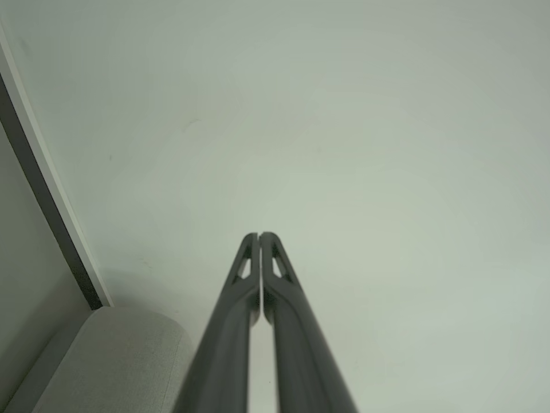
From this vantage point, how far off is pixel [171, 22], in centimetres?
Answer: 43.6 centimetres
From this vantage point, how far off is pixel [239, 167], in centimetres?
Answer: 56.9 centimetres
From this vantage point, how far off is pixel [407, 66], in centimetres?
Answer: 48.8 centimetres
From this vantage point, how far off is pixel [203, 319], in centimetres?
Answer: 81.9 centimetres
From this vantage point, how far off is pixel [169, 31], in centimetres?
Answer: 44.2 centimetres
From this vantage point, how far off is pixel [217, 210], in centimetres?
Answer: 62.1 centimetres
